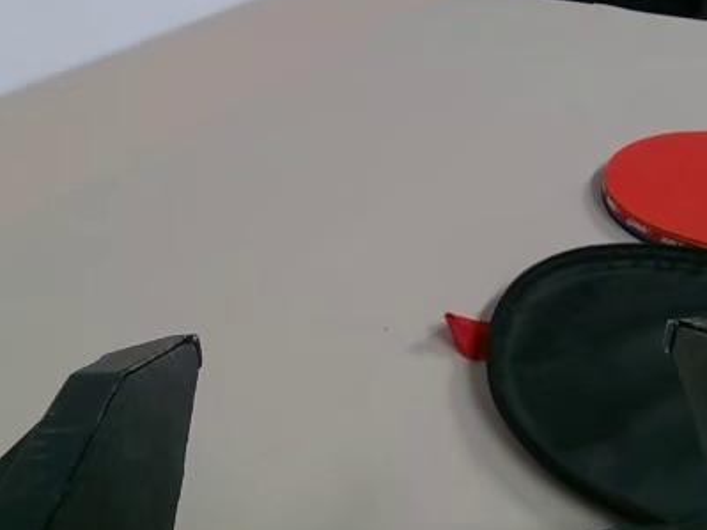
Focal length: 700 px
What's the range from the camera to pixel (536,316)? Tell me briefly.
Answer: 29.7 centimeters from the camera.
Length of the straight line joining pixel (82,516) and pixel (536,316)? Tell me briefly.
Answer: About 25.4 centimeters apart.
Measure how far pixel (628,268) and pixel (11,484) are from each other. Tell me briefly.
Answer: 30.4 centimeters
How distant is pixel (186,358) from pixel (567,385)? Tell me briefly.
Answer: Approximately 19.8 centimeters.
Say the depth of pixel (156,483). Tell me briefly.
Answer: 8.3 centimeters, roughly.
